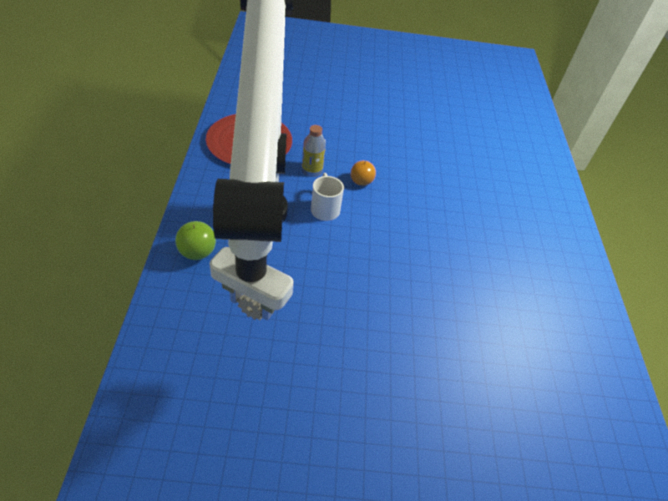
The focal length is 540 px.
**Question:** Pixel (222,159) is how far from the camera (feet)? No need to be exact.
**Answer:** 5 feet

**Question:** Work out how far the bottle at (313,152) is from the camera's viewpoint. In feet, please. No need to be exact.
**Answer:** 4 feet

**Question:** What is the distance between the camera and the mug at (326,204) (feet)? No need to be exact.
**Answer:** 4 feet

